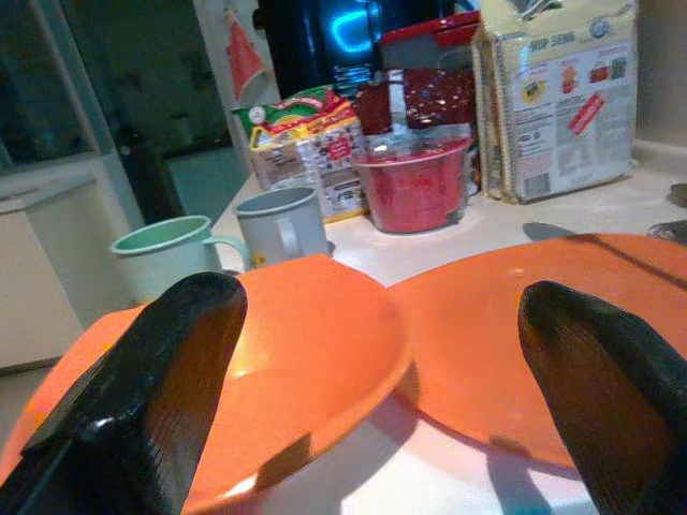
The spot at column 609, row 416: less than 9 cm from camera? yes
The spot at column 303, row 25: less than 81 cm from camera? yes
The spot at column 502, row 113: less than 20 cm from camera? no
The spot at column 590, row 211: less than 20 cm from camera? no
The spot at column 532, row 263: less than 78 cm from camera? yes
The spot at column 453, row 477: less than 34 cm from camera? yes
